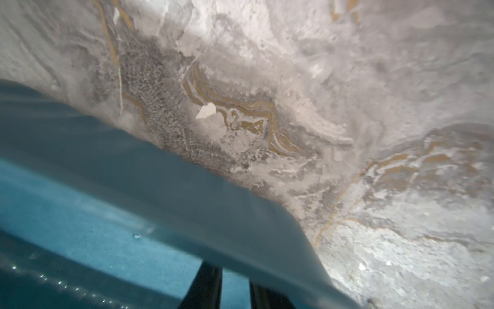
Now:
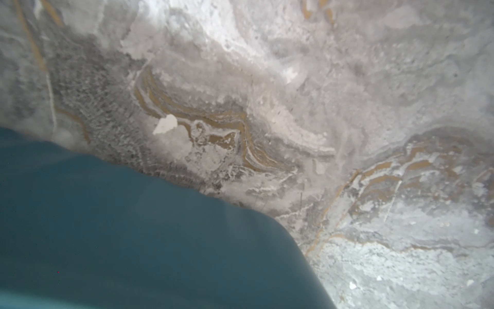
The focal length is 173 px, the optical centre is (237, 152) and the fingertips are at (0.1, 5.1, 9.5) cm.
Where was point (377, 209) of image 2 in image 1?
[390, 198]
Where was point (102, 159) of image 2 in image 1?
[155, 137]
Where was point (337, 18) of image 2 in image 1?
[363, 19]
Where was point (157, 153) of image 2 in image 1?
[198, 135]
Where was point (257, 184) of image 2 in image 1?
[280, 166]
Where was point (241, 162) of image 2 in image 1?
[267, 146]
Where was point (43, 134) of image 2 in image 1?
[112, 115]
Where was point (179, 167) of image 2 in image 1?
[215, 147]
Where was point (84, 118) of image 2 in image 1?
[143, 103]
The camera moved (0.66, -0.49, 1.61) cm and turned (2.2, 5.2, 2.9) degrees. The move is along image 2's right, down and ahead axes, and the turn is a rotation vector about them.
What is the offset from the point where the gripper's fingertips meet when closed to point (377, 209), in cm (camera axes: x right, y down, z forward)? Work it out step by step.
Same point in image 1: (390, 198)
Lens distortion: small
Without the rotation = (390, 198) rotated by (-2.2, -5.2, -2.9) degrees = (367, 195)
Shift in y = 195 - 209 = -14 px
Pixels from centre = 195 - 152 = 43 px
Depth = (focal length * move down - pixels from centre * move ahead) / shift = (173 * (-0.49) - 43 * 1.61) / (-14) = (-84.77 - 69.23) / (-14) = -154 / (-14) = 11.0 cm
Right of the camera ~ 8.9 cm
Down from the camera ~ 3.4 cm
From the fingertips = (right, down, depth) - fingertips = (8.9, 3.4, 11.0) - (0.1, 5.1, 9.5) = (8.8, -1.7, 1.5) cm
Between the fingers? no
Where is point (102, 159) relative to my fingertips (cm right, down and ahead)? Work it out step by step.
Same point in image 1: (155, 137)
Lens distortion: small
Without the rotation = (155, 137) rotated by (-2.2, -5.2, -2.9) degrees = (135, 148)
Shift in x = 135 - 102 = 33 px
Pixels from centre = 135 - 237 = -102 px
Depth = (focal length * move right - pixels from centre * move ahead) / shift = (173 * 0.66 - (-102) * 1.61) / 33 = (114.18 - (-164.22)) / 33 = 278.4 / 33 = 8.4 cm
Right of the camera = (x - centre x) * depth / focal length = (102 - 237) * 8.4 / 173 = -6.6 cm
Down from the camera = (y - centre y) * depth / focal length = (159 - 152) * 8.4 / 173 = 0.3 cm
From the fingertips = (right, down, depth) - fingertips = (-6.6, 0.3, 8.4) - (0.1, 5.1, 9.5) = (-6.7, -4.8, -1.1) cm
Between the fingers? no
